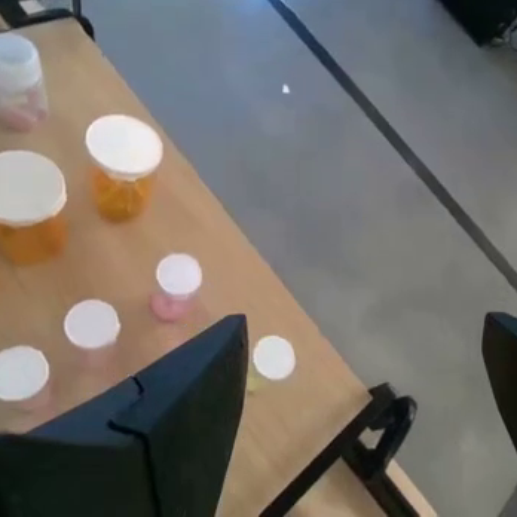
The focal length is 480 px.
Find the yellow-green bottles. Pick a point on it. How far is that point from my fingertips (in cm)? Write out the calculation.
Where the fingertips would meet: pixel (374, 335), depth ≈ 10.9 cm
Yellow-green bottles: pixel (275, 358), depth ≈ 28.7 cm
Forward = object depth − fingertip depth = 28.7 − 10.9 = 17.8 cm
Right of the fingertips ≈ -4.2 cm
Down from the fingertips ≈ 4.5 cm
Total distance = √(forward² + right² + down²) = √(17.8² + (-4.2)² + 4.5²) = 18.8 cm
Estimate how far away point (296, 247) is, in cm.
155.9
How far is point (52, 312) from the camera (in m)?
0.305
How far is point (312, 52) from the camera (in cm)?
196.0
